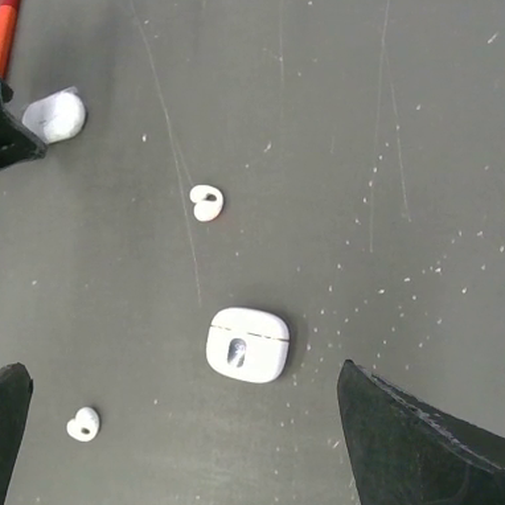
Quick check: fingertips to the white charging case @ [247, 339], along the approach axis, how far? Tell me briefly. Approx. 4.3 inches.
what's the side-to-side gap from the fingers to the white charging case @ [247, 339]
Tell me briefly. About 1.4 inches to the right.
